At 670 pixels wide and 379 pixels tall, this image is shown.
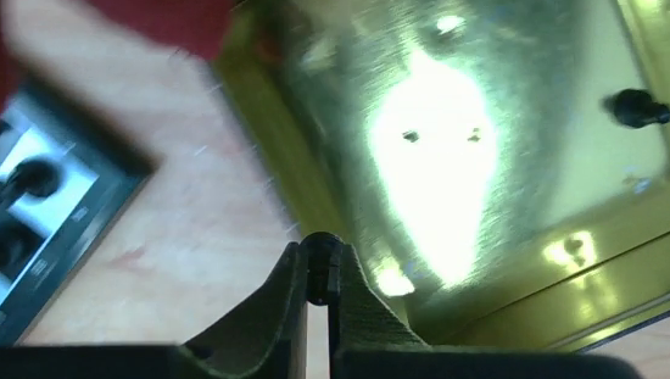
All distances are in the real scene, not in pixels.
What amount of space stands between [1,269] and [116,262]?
0.045 m

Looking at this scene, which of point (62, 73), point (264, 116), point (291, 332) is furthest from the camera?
point (62, 73)

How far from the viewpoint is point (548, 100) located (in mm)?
214

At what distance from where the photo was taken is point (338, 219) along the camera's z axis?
222 mm

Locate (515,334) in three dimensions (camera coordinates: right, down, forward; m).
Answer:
(0.075, 0.060, 0.215)

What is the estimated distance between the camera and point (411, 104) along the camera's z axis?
0.709 ft

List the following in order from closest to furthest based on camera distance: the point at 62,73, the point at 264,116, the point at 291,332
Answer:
the point at 291,332
the point at 264,116
the point at 62,73

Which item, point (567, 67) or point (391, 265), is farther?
point (391, 265)

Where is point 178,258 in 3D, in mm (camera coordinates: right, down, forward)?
(-71, 31, 239)

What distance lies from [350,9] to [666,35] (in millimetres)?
128

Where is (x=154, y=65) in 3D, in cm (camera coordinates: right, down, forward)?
(-7.5, -5.2, 21.9)

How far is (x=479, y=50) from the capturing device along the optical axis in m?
0.210

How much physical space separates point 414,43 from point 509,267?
107 millimetres

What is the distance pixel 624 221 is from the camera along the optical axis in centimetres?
22.5

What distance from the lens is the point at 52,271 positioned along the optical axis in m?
0.225

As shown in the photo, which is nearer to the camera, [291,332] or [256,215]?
[291,332]

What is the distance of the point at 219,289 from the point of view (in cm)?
24.2

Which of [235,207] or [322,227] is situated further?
[235,207]

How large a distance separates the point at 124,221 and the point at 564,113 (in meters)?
0.196

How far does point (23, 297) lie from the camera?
22.9 centimetres

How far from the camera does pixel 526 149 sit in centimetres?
21.9

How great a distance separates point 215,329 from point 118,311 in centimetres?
18.2

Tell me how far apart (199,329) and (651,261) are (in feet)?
0.660
